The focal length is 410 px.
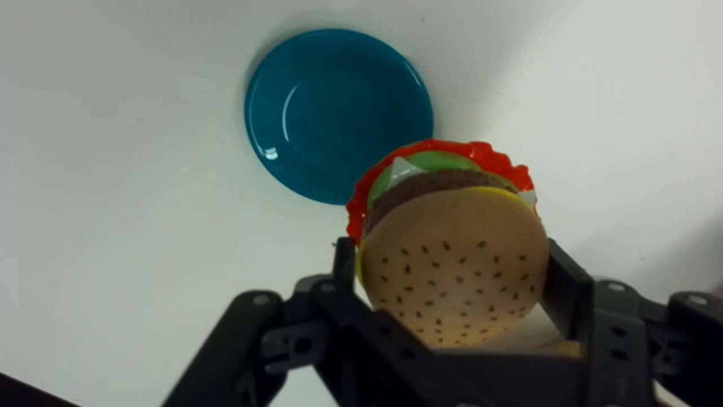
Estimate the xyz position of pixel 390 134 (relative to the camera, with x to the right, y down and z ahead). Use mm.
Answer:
(15, -38, 223)

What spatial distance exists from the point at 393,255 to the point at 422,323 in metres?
0.03

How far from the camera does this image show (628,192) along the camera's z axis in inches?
9.23

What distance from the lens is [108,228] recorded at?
28.7cm

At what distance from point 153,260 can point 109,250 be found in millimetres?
32

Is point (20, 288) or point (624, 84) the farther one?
point (20, 288)

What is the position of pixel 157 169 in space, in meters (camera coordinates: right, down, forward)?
(-0.127, -0.022, 0.256)

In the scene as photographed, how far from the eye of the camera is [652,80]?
0.20 metres

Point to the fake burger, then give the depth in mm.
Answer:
(457,225), 129 mm

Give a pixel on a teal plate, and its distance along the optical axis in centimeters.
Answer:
(332, 113), 22.0 centimeters

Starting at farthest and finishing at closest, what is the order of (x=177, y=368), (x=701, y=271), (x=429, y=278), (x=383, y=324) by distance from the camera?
(x=177, y=368) > (x=701, y=271) > (x=429, y=278) > (x=383, y=324)

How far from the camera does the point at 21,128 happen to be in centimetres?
24.7

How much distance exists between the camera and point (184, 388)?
3.33 inches

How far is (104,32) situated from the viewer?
21.0 centimetres

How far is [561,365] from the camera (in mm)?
92

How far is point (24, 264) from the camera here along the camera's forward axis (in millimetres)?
317

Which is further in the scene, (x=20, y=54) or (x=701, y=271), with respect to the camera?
(x=701, y=271)

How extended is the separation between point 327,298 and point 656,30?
0.626 ft

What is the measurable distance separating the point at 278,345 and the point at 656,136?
21.5cm
